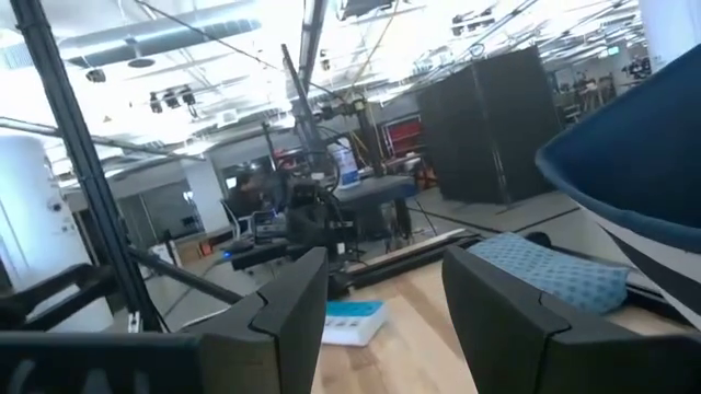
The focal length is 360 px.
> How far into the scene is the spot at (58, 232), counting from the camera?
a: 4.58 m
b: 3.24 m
b
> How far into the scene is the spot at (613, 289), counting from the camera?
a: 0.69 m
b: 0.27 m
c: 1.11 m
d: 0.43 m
d
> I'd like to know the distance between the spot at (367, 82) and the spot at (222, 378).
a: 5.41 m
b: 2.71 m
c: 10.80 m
a
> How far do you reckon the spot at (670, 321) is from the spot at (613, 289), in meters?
0.06 m
